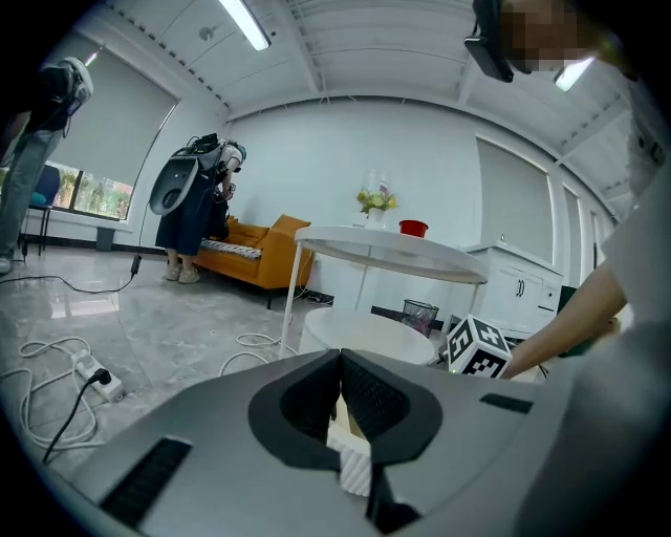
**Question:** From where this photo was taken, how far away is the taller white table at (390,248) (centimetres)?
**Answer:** 23.7 centimetres.

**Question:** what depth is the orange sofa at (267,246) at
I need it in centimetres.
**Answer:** 96.1 centimetres.

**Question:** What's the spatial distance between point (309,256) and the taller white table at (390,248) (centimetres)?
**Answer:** 127.1 centimetres.

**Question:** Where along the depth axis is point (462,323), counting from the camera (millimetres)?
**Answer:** 200 millimetres.

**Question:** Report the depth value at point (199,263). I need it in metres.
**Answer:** 1.150 metres.

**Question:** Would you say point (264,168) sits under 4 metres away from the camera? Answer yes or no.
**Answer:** Yes.

